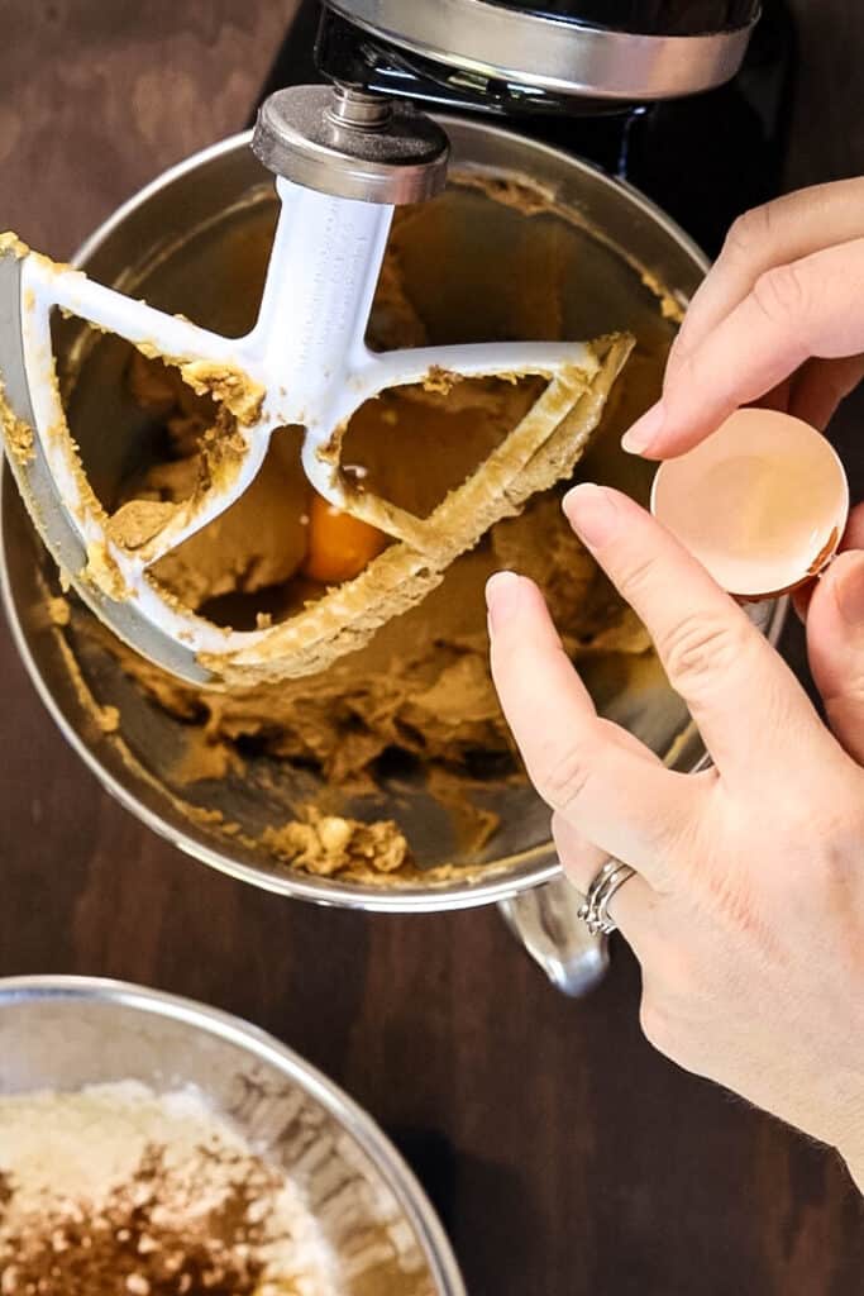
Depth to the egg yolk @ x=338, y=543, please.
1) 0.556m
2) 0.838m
1
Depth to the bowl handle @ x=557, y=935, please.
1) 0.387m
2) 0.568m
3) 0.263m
2
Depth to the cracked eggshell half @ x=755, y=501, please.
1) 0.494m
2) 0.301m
1
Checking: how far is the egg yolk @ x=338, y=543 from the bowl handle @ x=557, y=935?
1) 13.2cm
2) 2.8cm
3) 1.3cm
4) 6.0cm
1
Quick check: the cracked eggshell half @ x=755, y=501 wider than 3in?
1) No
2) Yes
1
